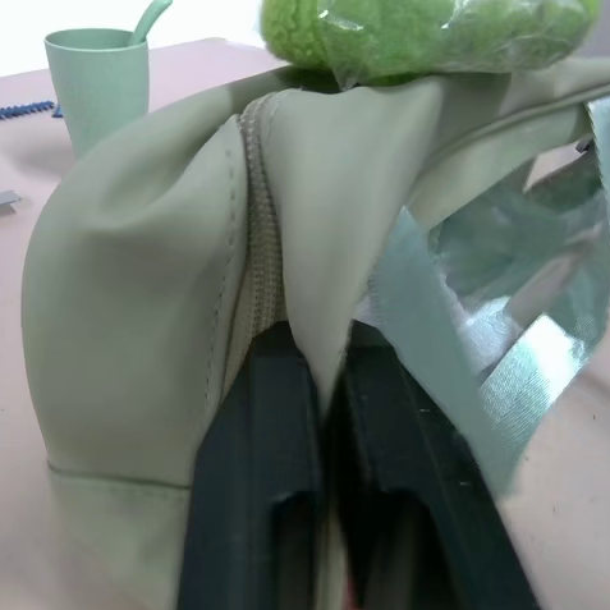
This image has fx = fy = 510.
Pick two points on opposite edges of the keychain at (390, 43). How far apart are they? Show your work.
True size ≈ 6.6 cm
Endpoints: (266, 43), (579, 43)
Size in the image = 579 - 266 = 313 px
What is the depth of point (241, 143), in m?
0.10
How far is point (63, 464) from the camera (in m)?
0.12
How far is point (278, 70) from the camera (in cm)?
11.4
